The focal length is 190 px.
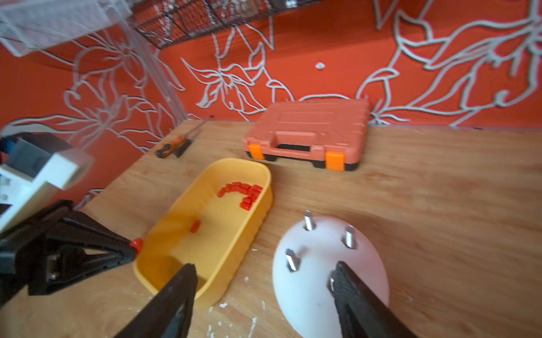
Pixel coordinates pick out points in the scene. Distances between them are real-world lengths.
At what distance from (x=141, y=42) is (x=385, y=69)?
79.5cm

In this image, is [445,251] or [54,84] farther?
[54,84]

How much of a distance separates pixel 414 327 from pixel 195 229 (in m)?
0.36

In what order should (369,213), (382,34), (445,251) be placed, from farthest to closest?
1. (382,34)
2. (369,213)
3. (445,251)

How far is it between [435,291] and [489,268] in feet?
0.23

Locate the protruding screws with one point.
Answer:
(332,282)

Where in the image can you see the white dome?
(308, 281)

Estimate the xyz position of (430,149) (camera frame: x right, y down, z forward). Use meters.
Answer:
(0.324, -0.029, 0.371)

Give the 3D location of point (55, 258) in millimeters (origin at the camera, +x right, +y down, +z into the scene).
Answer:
(-217, 91, 196)

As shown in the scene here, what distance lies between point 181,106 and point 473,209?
92.7 centimetres

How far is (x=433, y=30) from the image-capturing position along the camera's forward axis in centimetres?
34.5

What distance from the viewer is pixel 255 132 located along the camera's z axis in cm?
48.4

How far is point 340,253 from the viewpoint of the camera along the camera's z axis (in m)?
0.17

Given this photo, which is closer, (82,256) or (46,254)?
(46,254)

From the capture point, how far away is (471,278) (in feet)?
0.74

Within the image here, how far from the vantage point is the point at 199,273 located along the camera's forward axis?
0.32m

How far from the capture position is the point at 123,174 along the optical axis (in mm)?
654

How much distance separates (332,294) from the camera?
15.5 centimetres

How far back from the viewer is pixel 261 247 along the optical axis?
0.33m
